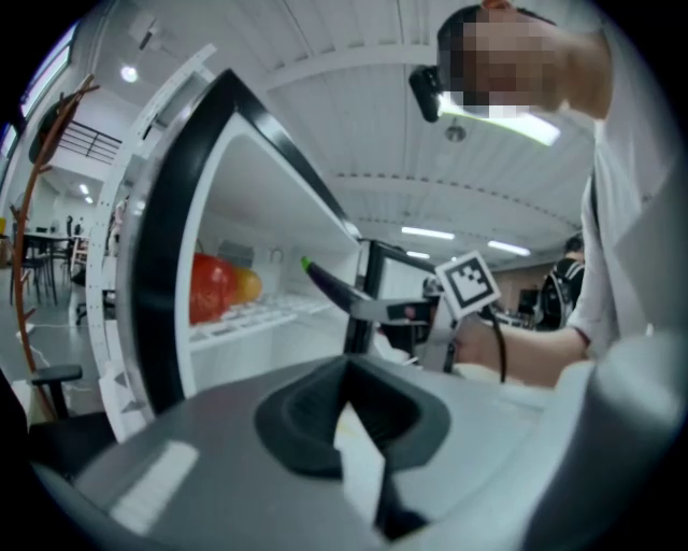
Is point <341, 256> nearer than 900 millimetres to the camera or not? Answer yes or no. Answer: yes
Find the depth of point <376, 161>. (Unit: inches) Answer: Around 83.1 inches.
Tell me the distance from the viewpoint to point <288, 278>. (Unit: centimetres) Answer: Maybe 45.5 centimetres.
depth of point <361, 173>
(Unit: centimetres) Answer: I'd say 246.9 centimetres.
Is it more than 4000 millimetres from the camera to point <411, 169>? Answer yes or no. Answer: no
